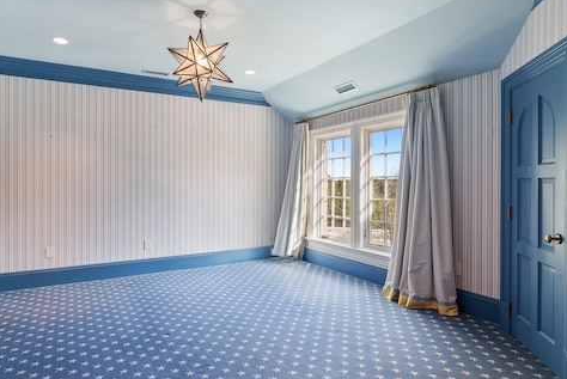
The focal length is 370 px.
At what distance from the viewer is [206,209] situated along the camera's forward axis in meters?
5.67

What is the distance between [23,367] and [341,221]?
441cm

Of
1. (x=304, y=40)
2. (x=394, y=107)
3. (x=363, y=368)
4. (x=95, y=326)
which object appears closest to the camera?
(x=363, y=368)

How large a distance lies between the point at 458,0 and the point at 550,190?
1.63m

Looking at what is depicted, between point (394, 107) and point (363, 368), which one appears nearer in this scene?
point (363, 368)

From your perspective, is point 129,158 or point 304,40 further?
point 129,158

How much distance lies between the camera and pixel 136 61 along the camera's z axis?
445 cm

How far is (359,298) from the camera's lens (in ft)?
13.9

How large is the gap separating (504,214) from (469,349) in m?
1.26

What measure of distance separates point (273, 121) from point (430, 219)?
3.26m

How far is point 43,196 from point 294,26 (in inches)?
141

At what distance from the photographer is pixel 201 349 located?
2.80 meters

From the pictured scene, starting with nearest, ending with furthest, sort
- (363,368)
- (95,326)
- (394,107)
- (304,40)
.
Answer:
1. (363,368)
2. (95,326)
3. (304,40)
4. (394,107)

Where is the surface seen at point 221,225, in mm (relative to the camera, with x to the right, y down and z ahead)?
(-1000, 578, 5829)

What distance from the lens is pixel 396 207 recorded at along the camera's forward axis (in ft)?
14.4

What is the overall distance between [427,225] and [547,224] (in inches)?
49.5

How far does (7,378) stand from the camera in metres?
2.22

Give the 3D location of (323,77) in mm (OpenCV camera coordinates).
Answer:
(495, -1450, 4960)

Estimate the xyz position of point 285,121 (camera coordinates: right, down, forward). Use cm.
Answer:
(0, -118, 658)

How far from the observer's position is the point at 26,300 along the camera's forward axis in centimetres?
377

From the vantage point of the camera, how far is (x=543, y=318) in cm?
287

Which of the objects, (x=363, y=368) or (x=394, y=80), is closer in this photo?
(x=363, y=368)

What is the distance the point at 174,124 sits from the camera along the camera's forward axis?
537 cm
